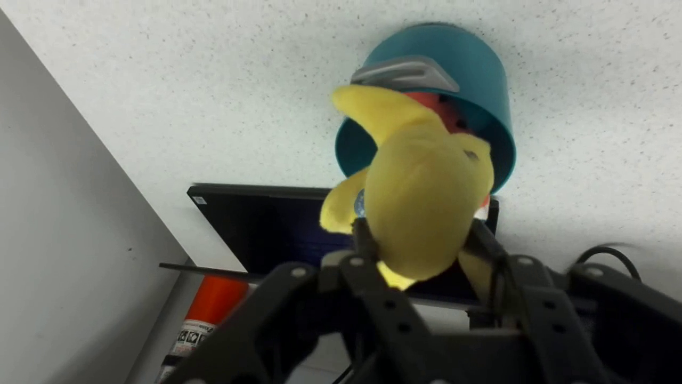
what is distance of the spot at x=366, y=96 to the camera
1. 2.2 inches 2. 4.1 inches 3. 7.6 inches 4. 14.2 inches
3
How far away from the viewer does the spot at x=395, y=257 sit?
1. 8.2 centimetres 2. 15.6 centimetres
2
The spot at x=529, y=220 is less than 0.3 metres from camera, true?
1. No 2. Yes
1
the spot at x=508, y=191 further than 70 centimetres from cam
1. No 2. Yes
1
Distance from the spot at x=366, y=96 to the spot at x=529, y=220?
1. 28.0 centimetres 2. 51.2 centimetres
1
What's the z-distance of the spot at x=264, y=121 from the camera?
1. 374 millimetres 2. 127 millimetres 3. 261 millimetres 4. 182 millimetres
1
